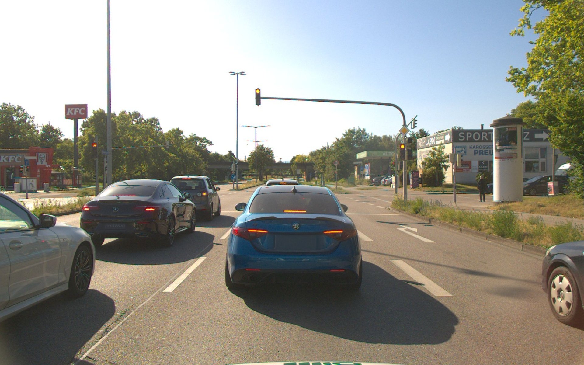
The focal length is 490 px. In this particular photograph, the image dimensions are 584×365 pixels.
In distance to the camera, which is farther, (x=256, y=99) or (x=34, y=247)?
(x=256, y=99)

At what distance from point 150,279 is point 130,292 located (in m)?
0.74

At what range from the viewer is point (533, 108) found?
19483 millimetres

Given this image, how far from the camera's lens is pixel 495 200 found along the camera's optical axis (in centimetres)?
2456

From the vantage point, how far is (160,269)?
814 cm

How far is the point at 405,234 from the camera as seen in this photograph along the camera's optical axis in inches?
564

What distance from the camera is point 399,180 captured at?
61979mm

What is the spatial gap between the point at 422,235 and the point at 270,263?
898cm

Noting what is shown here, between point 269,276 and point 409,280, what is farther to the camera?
point 409,280

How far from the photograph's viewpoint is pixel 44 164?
7644 centimetres

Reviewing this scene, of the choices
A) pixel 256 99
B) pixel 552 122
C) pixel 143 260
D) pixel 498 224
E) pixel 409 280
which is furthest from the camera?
pixel 256 99

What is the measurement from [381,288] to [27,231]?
455 centimetres

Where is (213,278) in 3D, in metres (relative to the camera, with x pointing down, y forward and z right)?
(1.44, 7.50, -1.27)

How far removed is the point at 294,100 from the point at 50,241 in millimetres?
21481

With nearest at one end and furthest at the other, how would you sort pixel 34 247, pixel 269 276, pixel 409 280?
pixel 34 247, pixel 269 276, pixel 409 280

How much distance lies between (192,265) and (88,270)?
2.44 metres

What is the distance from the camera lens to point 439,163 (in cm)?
5468

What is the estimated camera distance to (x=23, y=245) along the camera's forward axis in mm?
4852

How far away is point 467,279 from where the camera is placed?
7.80m

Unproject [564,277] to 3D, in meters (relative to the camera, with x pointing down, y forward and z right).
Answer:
(1.07, 5.61, 3.05)

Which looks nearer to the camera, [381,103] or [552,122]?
[552,122]

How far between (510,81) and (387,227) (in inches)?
614

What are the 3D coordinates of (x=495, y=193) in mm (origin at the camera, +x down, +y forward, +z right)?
(671, 24608, 9926)
